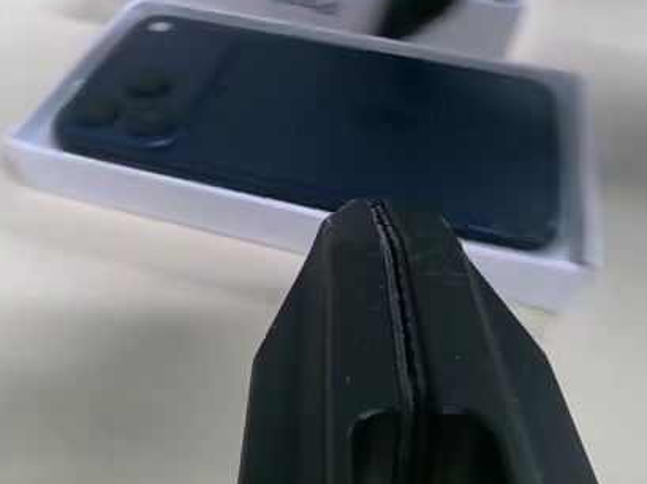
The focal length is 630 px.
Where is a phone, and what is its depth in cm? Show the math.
Pixel: (206, 128)
Endpoints: (87, 80), (559, 170)
Size in pixels = √((559 − 87)² + (170 − 80)²) = 481 px
Physical size ≈ 15.3 cm
Distance from the camera = focal length × physical size / size in pixels = 630 × 15.3 / 481 = 20.0 cm
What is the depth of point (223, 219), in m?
0.183
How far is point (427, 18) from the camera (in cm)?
23.3
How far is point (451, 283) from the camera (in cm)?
7.0
